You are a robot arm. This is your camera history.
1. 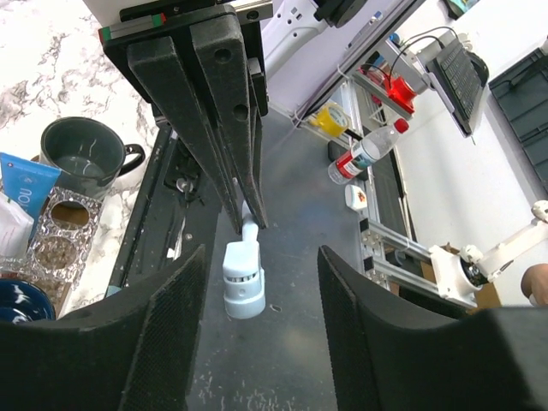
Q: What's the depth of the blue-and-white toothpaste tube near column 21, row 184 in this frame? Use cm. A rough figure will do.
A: 31
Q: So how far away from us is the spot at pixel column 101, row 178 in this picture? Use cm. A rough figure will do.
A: 40
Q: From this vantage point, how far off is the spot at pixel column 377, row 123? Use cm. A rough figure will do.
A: 308
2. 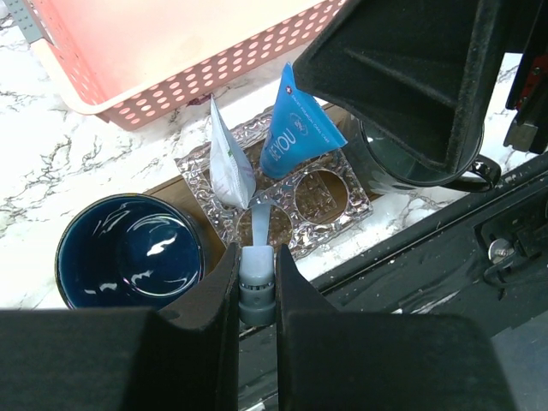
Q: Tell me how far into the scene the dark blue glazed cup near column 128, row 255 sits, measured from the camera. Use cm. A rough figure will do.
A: 28
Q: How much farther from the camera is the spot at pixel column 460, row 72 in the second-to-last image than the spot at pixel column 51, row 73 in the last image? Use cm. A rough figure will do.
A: 43
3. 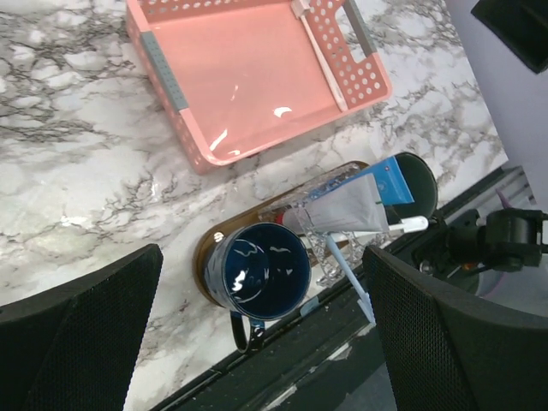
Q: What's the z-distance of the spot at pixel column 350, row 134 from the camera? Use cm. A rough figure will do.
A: 53
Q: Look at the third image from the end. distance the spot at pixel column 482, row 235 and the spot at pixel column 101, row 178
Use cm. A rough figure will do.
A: 235
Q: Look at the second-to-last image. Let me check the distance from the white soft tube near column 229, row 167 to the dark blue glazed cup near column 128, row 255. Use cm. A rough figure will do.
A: 18
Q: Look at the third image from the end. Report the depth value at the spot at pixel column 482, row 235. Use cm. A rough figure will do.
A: 215
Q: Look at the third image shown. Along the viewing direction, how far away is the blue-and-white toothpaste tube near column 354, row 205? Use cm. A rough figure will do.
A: 29
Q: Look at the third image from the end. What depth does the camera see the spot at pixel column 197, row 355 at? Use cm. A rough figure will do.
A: 48
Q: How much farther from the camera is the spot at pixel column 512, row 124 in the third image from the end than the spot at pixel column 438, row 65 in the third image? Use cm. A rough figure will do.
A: 151
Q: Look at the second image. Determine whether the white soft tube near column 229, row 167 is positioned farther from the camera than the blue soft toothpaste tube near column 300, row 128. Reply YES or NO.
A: NO
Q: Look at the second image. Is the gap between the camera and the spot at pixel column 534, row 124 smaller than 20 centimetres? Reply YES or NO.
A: YES
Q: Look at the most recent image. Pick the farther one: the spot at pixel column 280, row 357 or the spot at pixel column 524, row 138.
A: spot at pixel column 524, row 138
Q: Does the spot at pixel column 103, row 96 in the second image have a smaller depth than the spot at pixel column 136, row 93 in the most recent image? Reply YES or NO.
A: YES
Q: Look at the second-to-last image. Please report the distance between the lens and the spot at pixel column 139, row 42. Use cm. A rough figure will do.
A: 32
